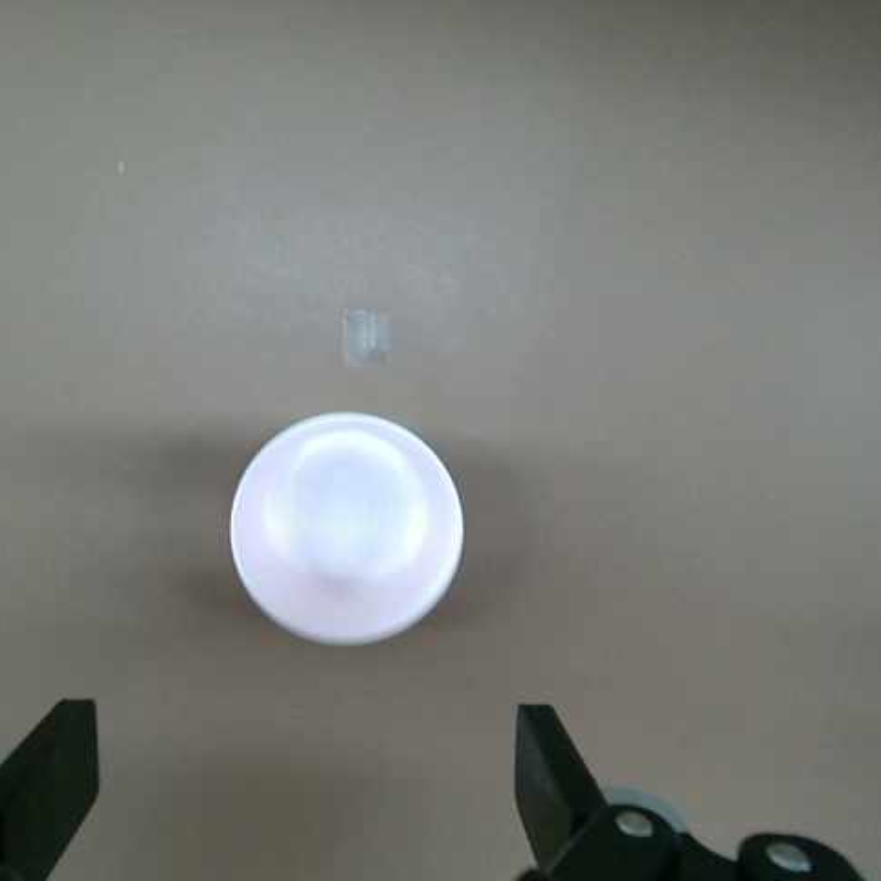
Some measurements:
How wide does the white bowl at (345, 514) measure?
12.1 centimeters
